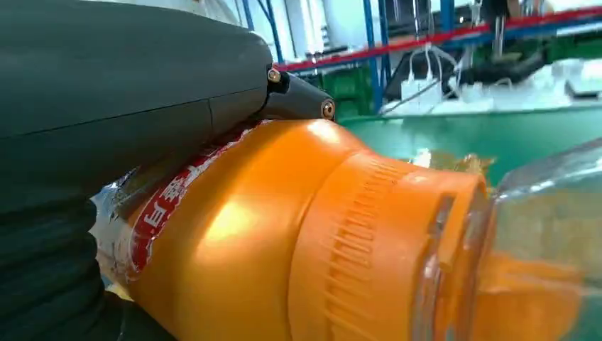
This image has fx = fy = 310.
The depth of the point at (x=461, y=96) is 66.3 cm.
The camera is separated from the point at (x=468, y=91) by 66.0 cm.
